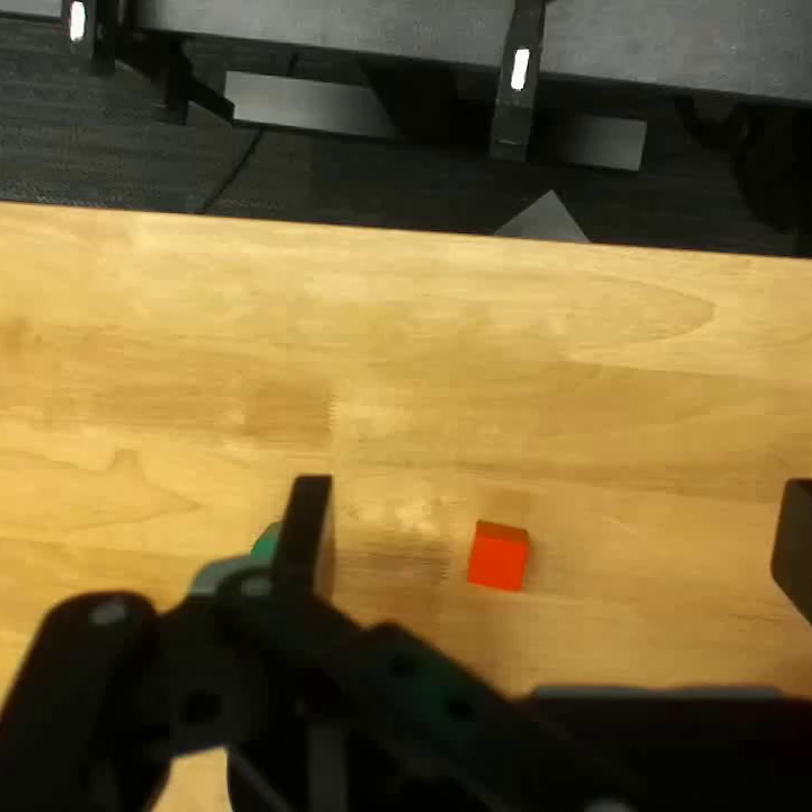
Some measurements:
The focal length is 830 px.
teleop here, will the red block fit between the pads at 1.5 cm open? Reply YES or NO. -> NO
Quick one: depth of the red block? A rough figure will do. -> 50 cm
